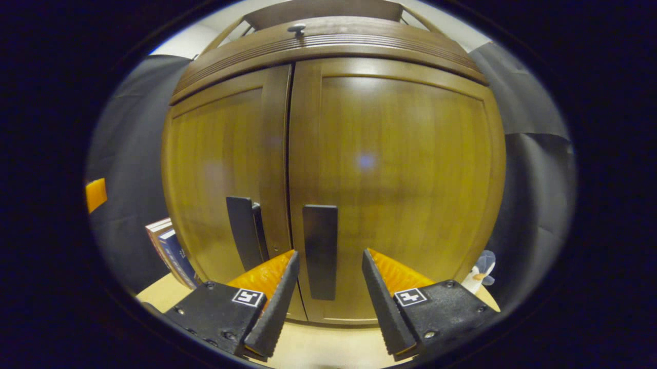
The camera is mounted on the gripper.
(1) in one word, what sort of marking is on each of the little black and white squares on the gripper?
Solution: fiducial
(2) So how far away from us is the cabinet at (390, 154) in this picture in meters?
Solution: about 0.150 m
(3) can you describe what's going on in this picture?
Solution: a wide fisheye view shows a brown wooden cabinet with two doors and long dark handles, with dark fabric hanging on both sides. a gripper with black and orange fingers reaches in from the bottom, and a few books stand off to the left.
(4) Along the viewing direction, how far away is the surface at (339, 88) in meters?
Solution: about 0.139 m
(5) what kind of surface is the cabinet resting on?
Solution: a pale, light-coloured surface
